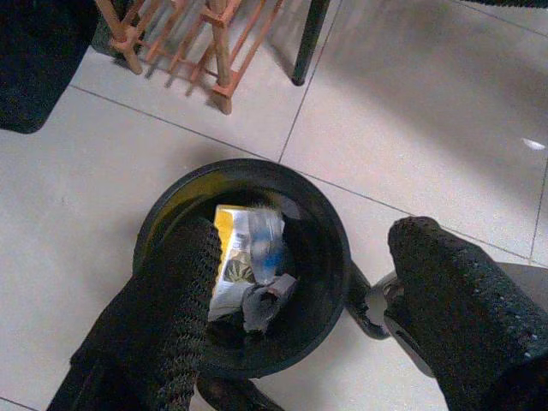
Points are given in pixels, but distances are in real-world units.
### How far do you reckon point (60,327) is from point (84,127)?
338 mm

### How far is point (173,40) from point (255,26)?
165 mm

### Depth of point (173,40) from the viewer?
674 mm

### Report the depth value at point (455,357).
70 mm

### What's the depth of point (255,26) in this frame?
691 mm

